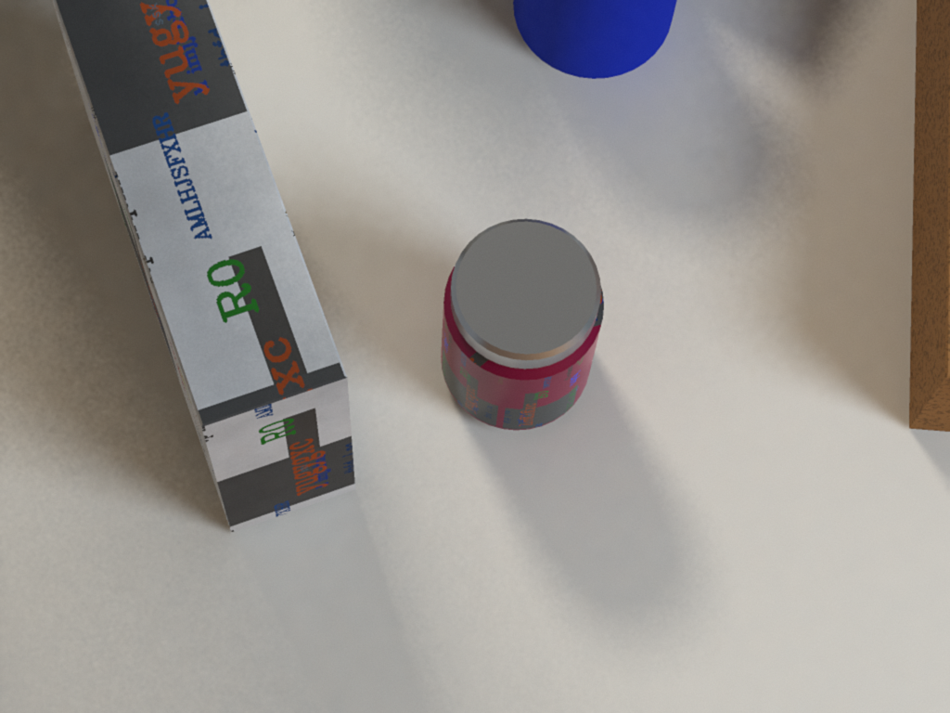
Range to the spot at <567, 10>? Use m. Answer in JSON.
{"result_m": 1.035}
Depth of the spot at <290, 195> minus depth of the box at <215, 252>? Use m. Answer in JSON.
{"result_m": 0.182}
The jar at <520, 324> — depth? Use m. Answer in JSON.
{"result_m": 0.950}
